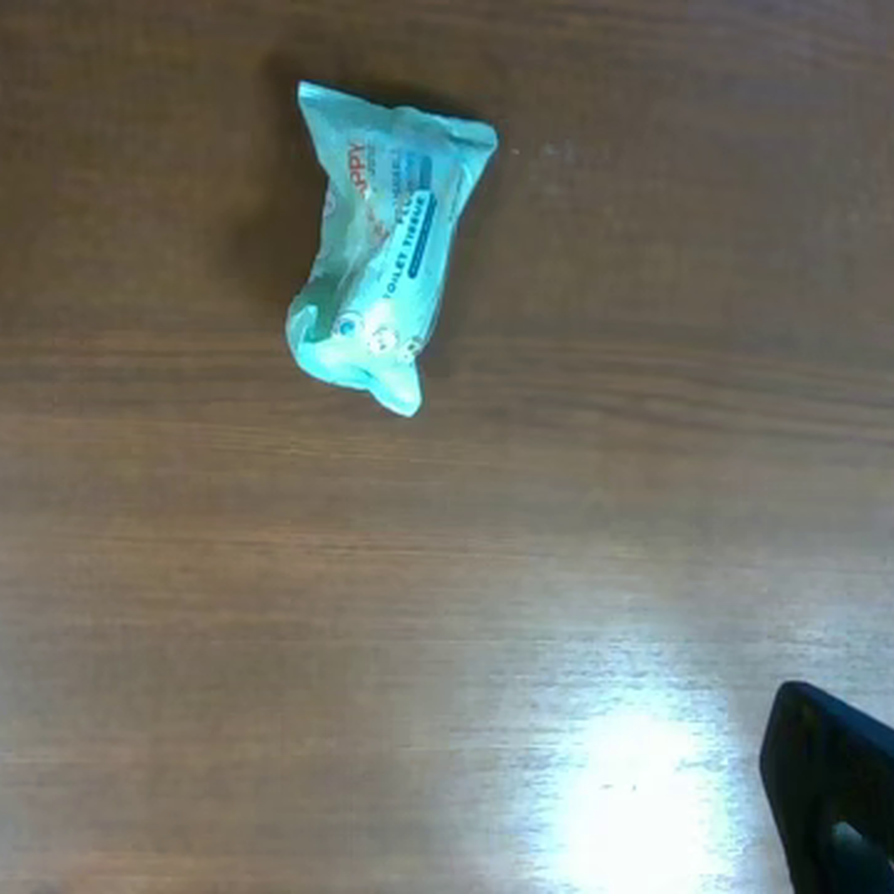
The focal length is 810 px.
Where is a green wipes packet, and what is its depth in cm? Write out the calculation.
Position in the image: (401, 152)
Edges: (335, 384), (399, 108)
Apparent size = sqrt((399 - 335)^2 + (384 - 108)^2) = 283 px
True size: about 11.4 cm
Depth = focal length * true size / apparent size = 810 * 11.4 / 283 = 32.6 cm
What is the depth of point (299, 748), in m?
0.393
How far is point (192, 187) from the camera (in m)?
0.342
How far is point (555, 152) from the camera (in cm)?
35.9
